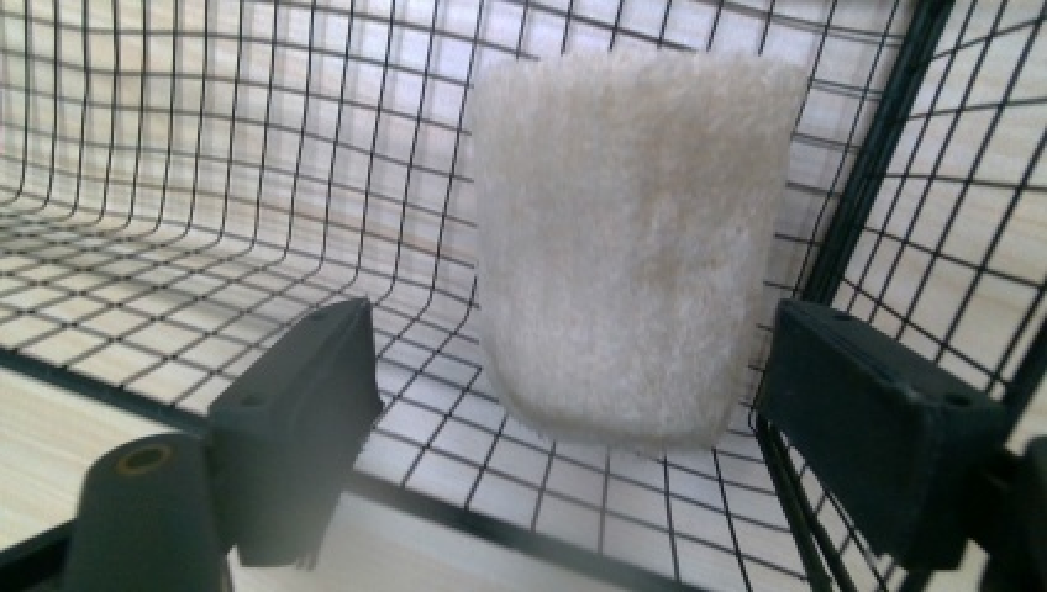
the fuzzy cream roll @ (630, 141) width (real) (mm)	56
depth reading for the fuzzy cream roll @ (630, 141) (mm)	88
